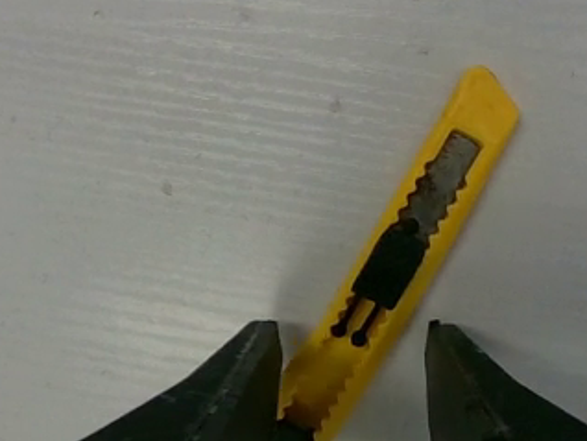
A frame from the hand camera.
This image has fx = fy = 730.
Quick one: depth of point (244, 78)?
0.146 m

What's the distance to the small yellow utility knife @ (412, 242) from the camera position?
0.141 m

Tell me the distance from the viewpoint to point (499, 115).
0.135 m

Pick the farther one: point (61, 342) or point (525, 248).
point (61, 342)

Estimate the distance between the camera and point (340, 150).
0.145 m

